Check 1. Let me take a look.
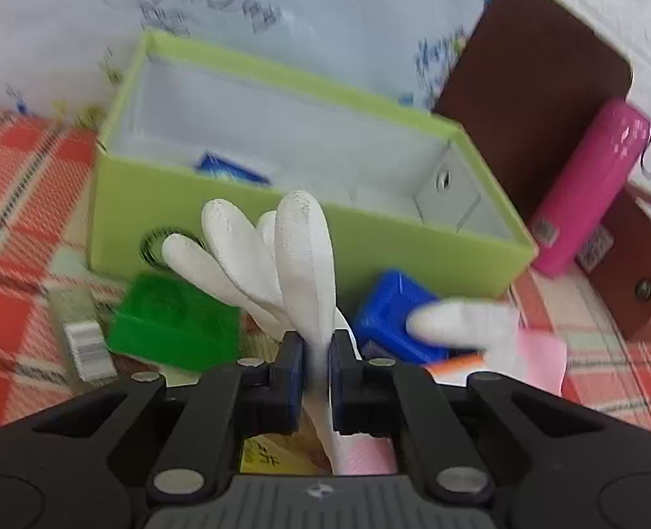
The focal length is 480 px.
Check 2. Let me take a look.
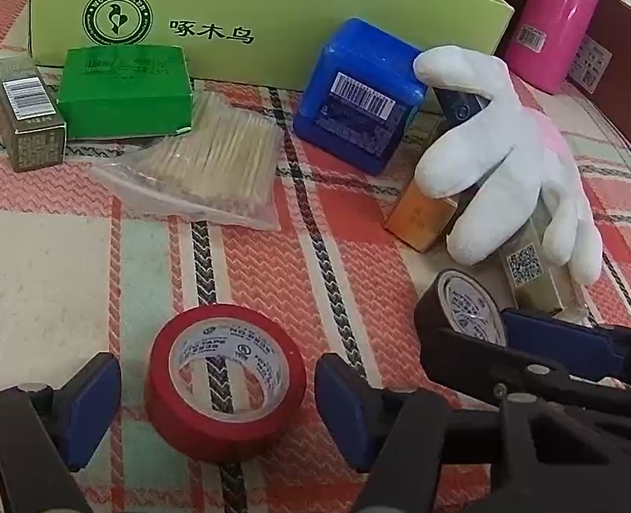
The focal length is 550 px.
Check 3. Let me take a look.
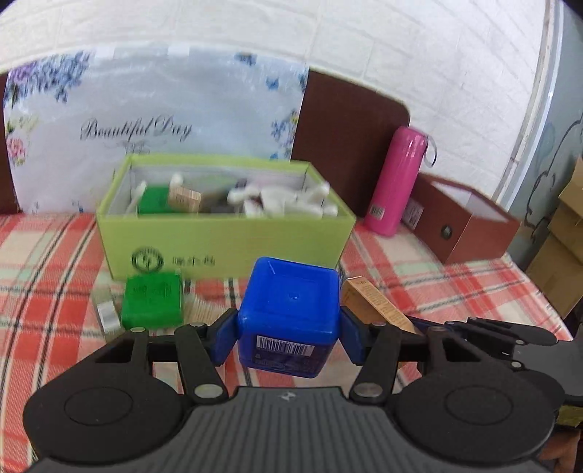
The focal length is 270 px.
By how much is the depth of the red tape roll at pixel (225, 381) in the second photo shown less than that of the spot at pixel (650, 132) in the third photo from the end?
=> 22.4 cm.
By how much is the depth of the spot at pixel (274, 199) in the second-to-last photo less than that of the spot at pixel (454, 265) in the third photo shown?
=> 20.4 cm.
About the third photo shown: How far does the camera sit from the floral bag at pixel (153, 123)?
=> Roughly 31.5 cm.
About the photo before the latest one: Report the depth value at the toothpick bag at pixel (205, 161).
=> Roughly 22.4 cm.
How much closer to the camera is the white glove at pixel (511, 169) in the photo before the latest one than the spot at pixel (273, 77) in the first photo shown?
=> 10.7 cm.
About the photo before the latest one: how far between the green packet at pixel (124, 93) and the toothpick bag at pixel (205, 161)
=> Roughly 4.7 cm.
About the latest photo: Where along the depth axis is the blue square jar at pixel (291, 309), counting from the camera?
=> Roughly 13.0 cm.
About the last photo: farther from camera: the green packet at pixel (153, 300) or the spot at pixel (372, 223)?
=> The spot at pixel (372, 223).
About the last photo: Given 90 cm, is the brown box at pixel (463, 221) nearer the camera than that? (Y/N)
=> Y.
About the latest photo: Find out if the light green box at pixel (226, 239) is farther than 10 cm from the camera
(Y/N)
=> Y.
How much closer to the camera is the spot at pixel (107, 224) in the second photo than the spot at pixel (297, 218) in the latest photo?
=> 7.8 cm.
